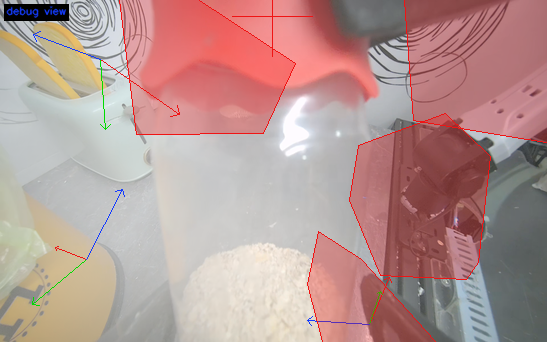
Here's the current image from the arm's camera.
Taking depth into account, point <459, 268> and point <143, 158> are 23 inches apart.
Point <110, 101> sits 13 inches from the camera.
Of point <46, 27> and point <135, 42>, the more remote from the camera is point <135, 42>.
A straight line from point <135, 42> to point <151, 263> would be 23 inches long.
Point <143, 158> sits 15 inches from the camera.
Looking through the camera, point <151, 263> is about 12 inches away.
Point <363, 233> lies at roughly 13 inches from the camera.
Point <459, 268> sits 12 inches from the camera.
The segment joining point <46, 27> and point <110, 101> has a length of 6 inches.
